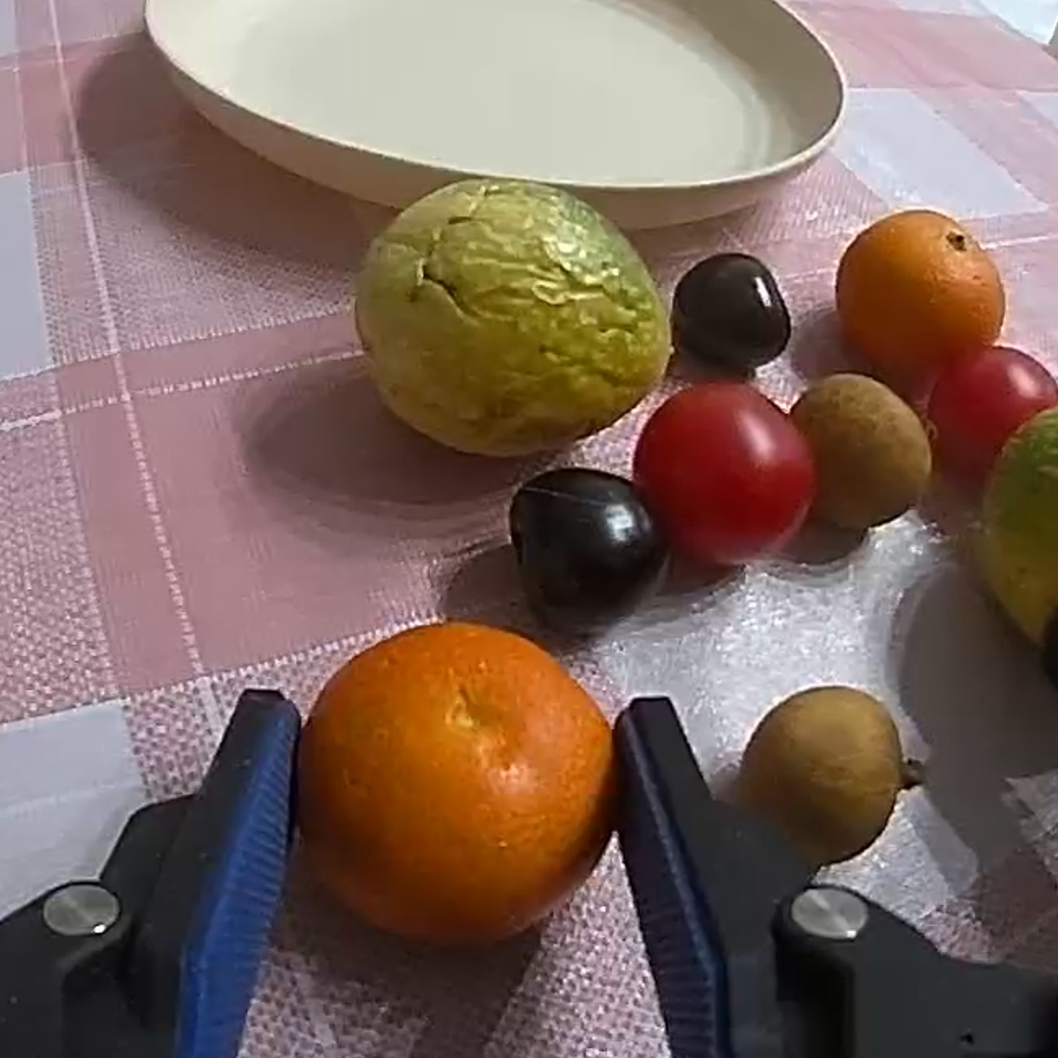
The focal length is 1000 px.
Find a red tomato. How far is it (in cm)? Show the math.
Location: (721, 464)
Edge pixels: (681, 391), (769, 550)
Size in the image = sqrt((769 - 681)^2 + (550 - 391)^2) = 182 px
Physical size: about 3.0 cm
Depth = focal length * physical size / size in the image = 1000 * 3.0 / 182 = 16.5 cm
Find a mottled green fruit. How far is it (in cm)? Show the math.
Location: (513, 324)
Edge pixels: (373, 375), (637, 256)
Size in the image = sqrt((637 - 373)^2 + (375 - 256)^2) = 290 px
Physical size: about 4.7 cm
Depth = focal length * physical size / size in the image = 1000 * 4.7 / 290 = 16.2 cm
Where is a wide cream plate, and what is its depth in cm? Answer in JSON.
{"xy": [386, 46], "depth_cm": 28.3}
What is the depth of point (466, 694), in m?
0.117
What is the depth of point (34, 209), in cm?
22.1
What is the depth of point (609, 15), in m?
0.319
